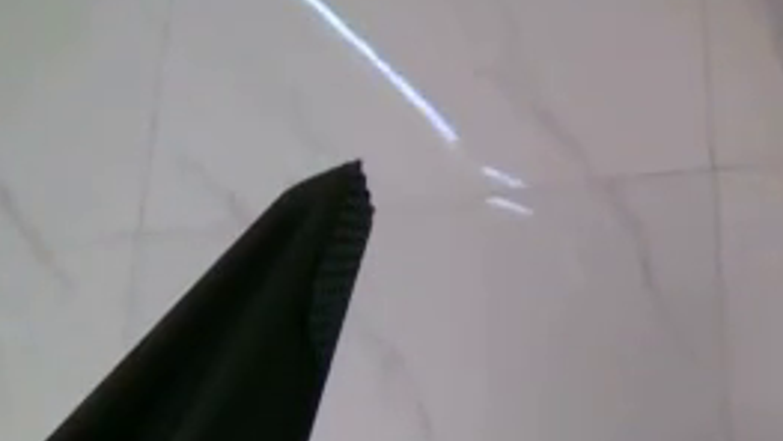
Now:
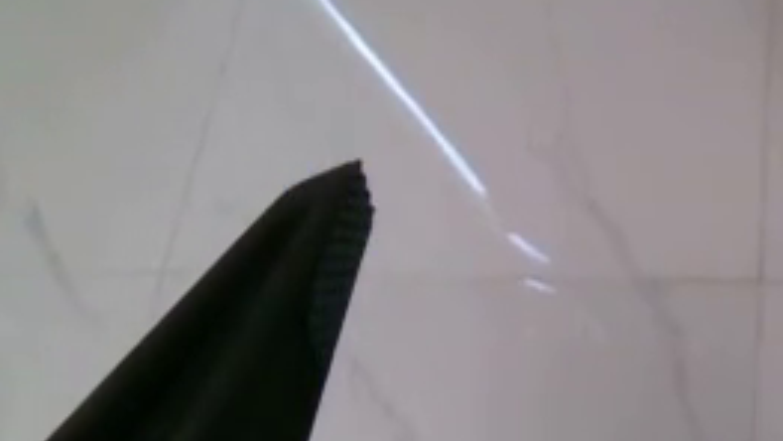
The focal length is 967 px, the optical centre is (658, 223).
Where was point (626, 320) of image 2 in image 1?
[590, 221]
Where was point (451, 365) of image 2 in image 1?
[428, 284]
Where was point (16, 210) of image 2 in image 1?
out of view
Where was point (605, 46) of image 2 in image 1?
out of view
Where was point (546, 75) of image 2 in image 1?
out of view
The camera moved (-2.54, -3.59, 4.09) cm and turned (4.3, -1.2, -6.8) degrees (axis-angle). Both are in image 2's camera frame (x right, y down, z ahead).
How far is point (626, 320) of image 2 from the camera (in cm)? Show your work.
Same point in image 1: (590, 221)
Lens distortion: small
Without the rotation = (590, 221) rotated by (-4.3, 1.2, 6.8) degrees = (607, 287)
Disparity in y = 287 - 320 = -33 px
Pixels from centre = 287 - 223 = 64 px
Depth = (focal length × move down - pixels from centre × move ahead) / disparity = (967 × (-3.59) - 64 × 4.09) / (-33) = (-3471.53 - 261.76) / (-33) = -3733.29 / (-33) = 113.1 cm
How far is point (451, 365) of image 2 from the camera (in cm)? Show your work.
Same point in image 1: (428, 284)
Lens distortion: small
Without the rotation = (428, 284) rotated by (-4.3, 1.2, 6.8) degrees = (438, 330)
Disparity in y = 330 - 365 = -35 px
Pixels from centre = 330 - 223 = 107 px
Depth = (focal length × move down - pixels from centre × move ahead) / disparity = (967 × (-3.59) - 107 × 4.09) / (-35) = (-3471.53 - 437.63) / (-35) = -3909.16 / (-35) = 111.7 cm
